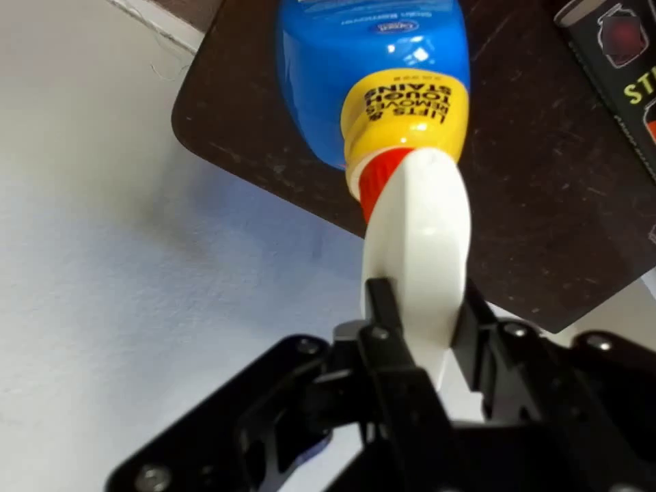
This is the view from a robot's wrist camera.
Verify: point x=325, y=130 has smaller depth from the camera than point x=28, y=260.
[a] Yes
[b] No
[a]
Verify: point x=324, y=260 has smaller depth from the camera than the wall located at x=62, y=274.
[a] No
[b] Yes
[a]
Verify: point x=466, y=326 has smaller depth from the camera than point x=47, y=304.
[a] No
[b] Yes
[b]
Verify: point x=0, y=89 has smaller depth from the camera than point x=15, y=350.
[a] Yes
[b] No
[b]
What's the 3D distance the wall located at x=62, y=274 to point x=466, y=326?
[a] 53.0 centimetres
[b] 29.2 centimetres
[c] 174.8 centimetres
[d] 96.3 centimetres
[a]
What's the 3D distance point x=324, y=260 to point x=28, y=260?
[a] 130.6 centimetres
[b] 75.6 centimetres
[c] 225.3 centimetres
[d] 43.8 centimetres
[d]
